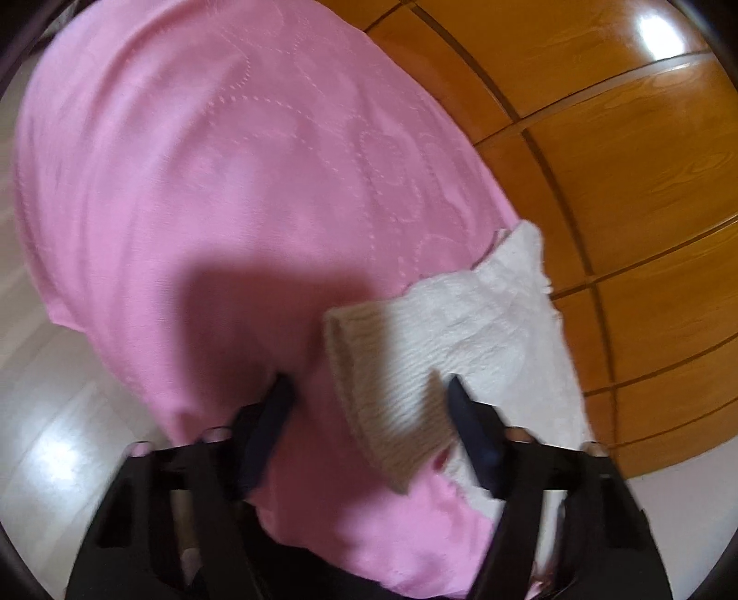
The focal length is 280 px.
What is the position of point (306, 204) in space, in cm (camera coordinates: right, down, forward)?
(-3.0, -5.0, 13.0)

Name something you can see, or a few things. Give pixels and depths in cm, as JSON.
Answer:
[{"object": "pink cloth", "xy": [207, 184], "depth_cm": 9.9}]

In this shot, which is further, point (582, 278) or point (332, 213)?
point (582, 278)

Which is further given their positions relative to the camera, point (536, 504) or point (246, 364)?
point (246, 364)

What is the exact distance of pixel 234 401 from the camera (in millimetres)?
91

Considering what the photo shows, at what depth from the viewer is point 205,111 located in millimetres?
102

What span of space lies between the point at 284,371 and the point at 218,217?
68 millimetres

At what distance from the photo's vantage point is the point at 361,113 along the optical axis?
198 mm

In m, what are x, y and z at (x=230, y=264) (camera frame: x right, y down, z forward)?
(-0.053, -0.016, 0.100)

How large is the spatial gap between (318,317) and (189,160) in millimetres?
93

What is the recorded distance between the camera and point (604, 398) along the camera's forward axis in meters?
0.58

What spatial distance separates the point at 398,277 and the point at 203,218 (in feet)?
0.36

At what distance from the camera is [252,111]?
121 millimetres

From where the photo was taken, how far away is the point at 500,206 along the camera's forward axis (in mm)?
419

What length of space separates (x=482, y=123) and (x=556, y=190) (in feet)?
0.63

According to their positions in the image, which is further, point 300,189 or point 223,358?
point 300,189

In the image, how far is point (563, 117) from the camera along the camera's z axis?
336mm

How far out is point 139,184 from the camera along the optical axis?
78 millimetres
